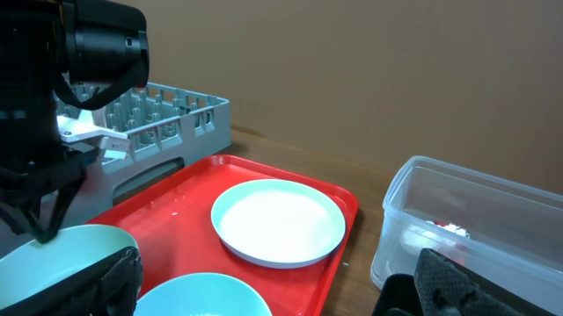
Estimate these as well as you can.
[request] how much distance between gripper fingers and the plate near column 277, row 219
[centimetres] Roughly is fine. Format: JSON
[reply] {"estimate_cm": 33}
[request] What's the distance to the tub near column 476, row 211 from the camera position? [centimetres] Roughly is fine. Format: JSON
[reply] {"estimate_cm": 39}
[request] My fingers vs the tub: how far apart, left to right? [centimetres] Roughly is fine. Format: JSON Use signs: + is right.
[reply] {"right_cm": 27}
